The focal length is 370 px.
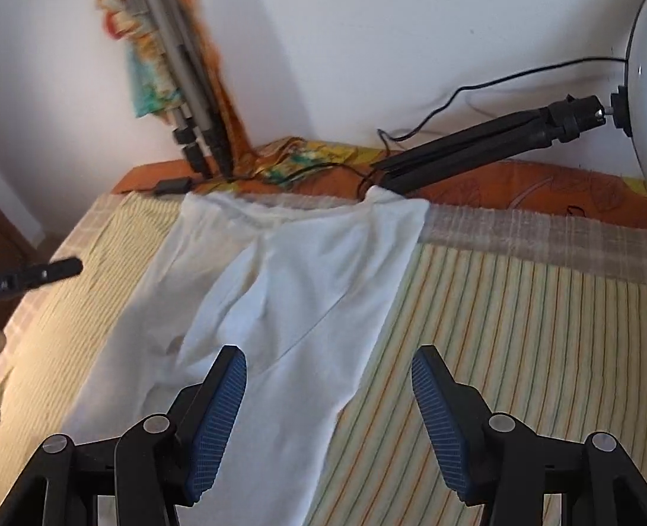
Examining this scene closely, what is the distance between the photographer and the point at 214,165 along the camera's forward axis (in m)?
0.432

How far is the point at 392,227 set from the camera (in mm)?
276

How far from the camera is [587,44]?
0.185 metres

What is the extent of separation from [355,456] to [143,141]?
54.6 centimetres

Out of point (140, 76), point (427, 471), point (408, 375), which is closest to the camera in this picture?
point (427, 471)

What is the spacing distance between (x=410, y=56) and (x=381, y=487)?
12.65 inches

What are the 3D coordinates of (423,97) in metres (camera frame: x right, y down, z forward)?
(0.090, -0.150, 0.298)

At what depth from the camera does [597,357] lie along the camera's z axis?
17.2 cm

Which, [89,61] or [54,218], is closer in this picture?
[89,61]

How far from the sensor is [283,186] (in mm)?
366

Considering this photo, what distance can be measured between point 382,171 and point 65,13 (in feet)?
1.671

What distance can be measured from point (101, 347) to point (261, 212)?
0.224 m

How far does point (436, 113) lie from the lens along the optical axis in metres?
0.305

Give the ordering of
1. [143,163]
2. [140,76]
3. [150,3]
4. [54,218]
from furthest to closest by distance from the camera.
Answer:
1. [54,218]
2. [143,163]
3. [140,76]
4. [150,3]

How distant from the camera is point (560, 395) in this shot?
6.73 inches

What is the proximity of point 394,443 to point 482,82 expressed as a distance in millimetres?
282

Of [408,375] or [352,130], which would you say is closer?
[408,375]

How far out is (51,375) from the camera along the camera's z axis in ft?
1.081

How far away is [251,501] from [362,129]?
1.119 ft

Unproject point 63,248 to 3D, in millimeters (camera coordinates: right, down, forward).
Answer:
(-416, -20, 477)

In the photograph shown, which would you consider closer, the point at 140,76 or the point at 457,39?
the point at 457,39

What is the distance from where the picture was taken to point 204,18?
11.78 inches

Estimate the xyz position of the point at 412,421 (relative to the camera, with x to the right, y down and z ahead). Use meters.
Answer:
(0.052, 0.094, 0.198)
